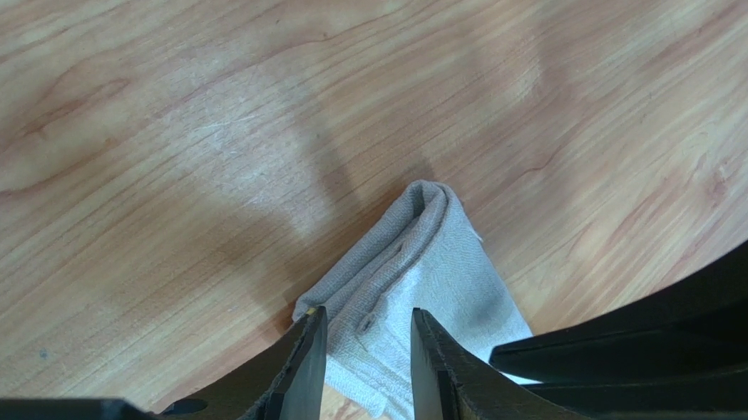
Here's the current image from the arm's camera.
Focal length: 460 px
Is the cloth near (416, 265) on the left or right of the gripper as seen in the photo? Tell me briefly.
For the cloth, it's right.

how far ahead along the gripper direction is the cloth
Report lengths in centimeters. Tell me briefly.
Around 3.0 centimetres to go.

